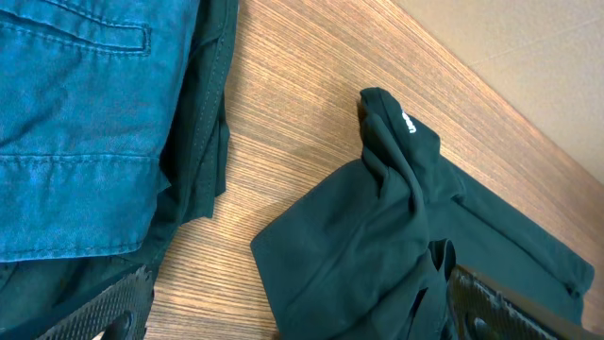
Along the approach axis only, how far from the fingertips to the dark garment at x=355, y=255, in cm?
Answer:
14
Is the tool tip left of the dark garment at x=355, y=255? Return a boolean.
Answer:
True
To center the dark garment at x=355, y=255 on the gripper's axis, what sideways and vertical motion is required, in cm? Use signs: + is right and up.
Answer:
5, -11
